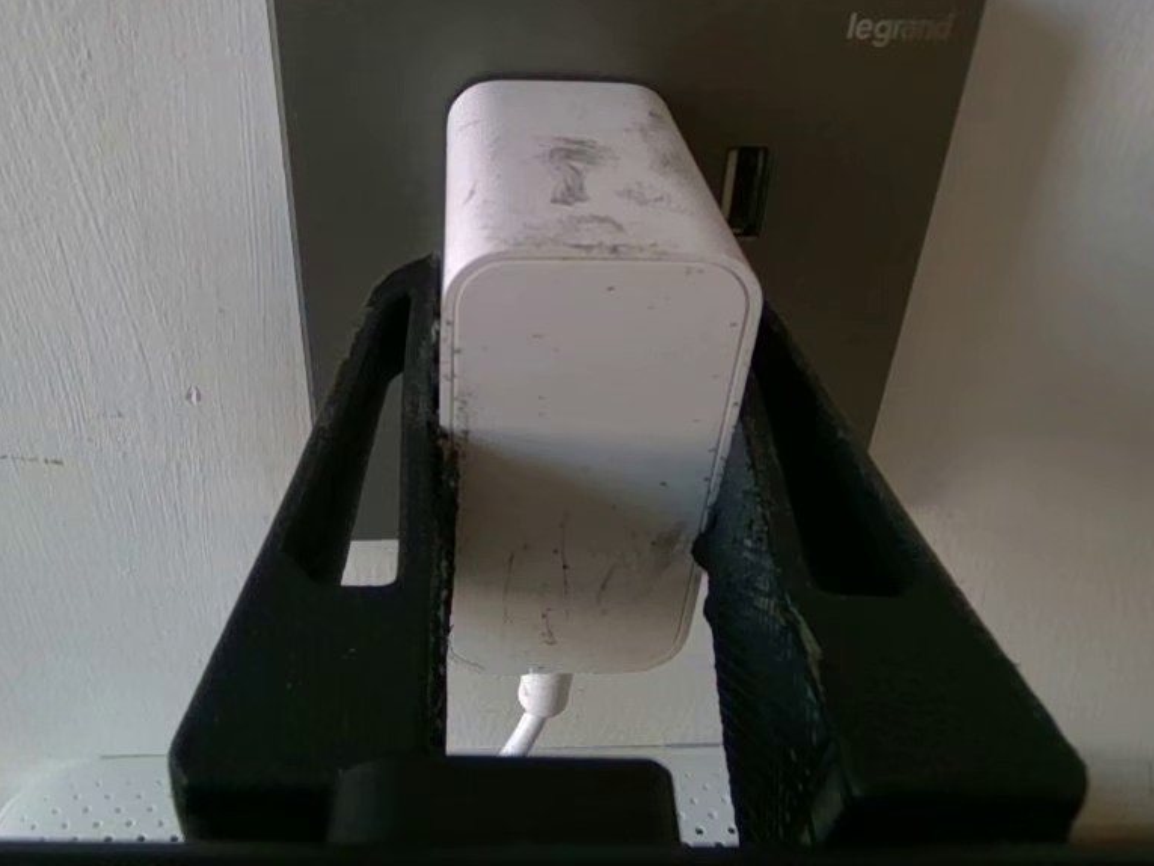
Would the white adapter make it through a 47 millimeters-wide passage? Return a boolean. true
Can you estimate how long the white adapter is? I need it in mm. Leave out the unit. 71
Which is closer: the white adapter, the dark grey wall socket? white adapter
